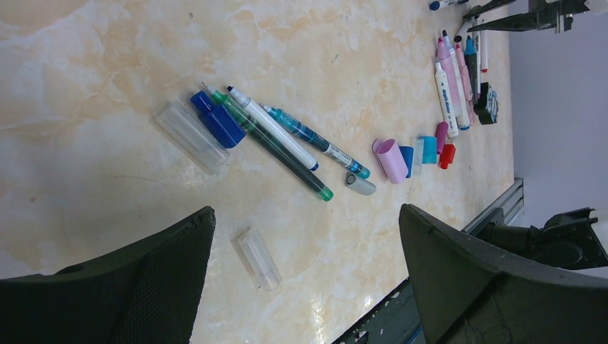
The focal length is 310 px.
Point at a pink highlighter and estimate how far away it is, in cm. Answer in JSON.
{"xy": [444, 57], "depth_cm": 38.1}
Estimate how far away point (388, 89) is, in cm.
31.0
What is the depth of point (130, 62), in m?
0.146
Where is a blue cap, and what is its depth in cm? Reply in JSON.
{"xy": [216, 118], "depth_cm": 16.5}
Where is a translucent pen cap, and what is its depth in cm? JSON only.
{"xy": [195, 140], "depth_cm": 16.3}
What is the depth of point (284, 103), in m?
0.214
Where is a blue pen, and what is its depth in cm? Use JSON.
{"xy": [290, 123], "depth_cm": 20.7}
